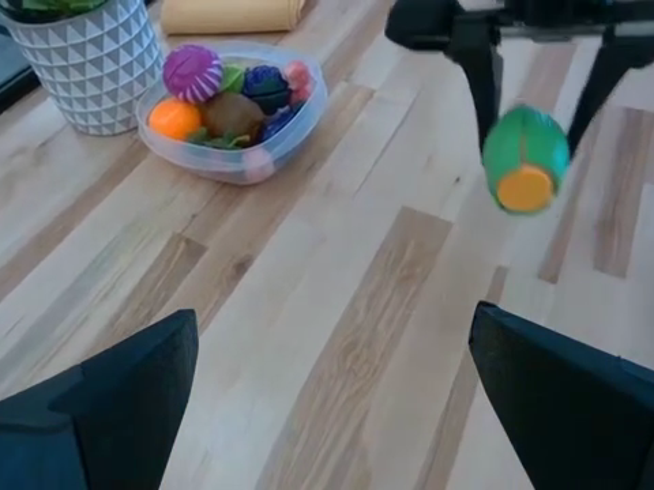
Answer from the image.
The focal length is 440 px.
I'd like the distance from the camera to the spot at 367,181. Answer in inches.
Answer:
17
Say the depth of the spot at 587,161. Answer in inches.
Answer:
17
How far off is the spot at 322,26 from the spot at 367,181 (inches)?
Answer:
11
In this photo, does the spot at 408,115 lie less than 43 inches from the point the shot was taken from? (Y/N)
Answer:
Y
